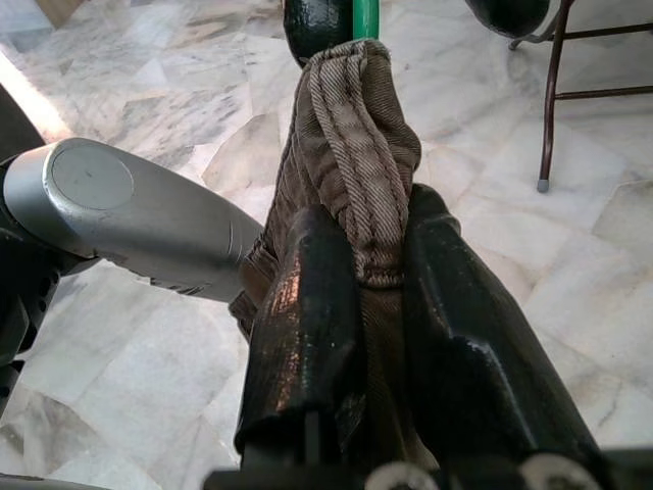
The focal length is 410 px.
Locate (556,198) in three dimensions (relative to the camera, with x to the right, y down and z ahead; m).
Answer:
(0.537, -0.098, 0.956)

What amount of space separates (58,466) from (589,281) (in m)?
1.182

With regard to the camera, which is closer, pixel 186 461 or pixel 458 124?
pixel 186 461

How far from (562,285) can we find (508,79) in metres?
0.685

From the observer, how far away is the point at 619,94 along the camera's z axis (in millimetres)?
937

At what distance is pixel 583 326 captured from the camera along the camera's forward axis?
2.654 ft

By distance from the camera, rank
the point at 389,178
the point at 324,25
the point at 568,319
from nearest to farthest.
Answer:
the point at 389,178
the point at 324,25
the point at 568,319

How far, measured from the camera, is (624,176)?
95.5 centimetres

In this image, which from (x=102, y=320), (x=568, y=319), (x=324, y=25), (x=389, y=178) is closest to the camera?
(x=389, y=178)

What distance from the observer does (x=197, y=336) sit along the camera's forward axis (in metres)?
0.972

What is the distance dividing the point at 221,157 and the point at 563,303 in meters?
0.993

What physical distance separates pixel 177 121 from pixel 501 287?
1521 mm

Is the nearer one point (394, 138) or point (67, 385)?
point (394, 138)

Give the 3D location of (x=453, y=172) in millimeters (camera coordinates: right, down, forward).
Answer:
(326, -176, 1057)

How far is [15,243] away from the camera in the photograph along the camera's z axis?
0.246 metres

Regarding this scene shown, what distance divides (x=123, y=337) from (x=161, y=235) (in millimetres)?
847

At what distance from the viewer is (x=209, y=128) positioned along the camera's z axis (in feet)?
4.479

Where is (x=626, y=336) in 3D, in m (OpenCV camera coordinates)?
(0.578, 0.185, 0.787)

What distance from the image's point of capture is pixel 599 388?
74.8 cm

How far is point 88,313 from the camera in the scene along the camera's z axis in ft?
3.482

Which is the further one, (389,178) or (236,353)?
(236,353)

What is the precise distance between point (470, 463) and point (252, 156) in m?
1.237

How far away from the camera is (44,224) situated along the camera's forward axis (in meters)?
0.252
